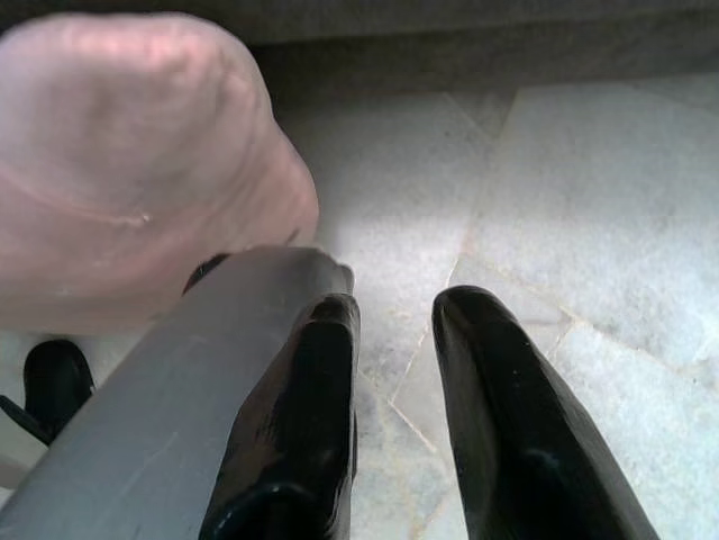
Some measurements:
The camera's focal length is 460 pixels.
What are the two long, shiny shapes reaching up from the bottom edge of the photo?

They look like the fingers of the gripper that the camera is mounted on.

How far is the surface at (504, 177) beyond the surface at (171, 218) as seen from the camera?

It's 25.5 cm deeper.

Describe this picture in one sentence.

A gripper's two dark fingers point over a pale floor of irregular stone-like tiles, with a soft-looking pink object and a smooth grey object on the left.

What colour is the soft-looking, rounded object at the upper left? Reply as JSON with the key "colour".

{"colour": "pink"}

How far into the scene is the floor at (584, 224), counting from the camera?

Looks like 52.6 cm.

